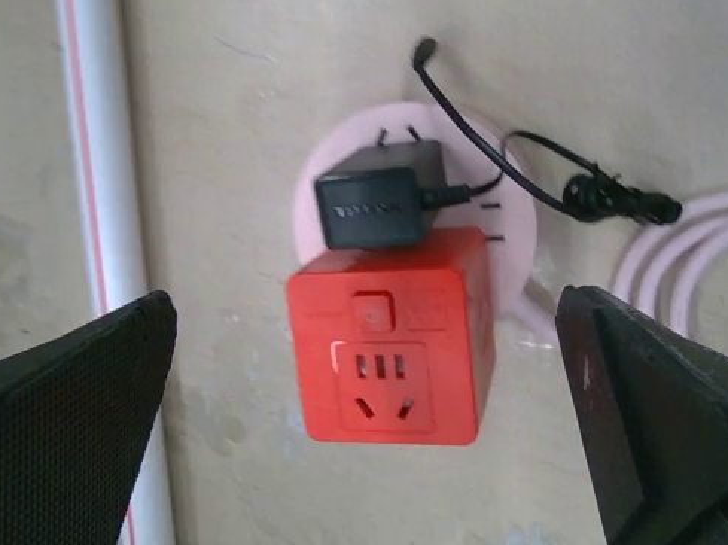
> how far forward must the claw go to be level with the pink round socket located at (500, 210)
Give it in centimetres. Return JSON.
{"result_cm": 9.0}
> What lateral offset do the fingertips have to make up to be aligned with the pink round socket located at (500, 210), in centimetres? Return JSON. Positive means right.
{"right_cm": 4.5}
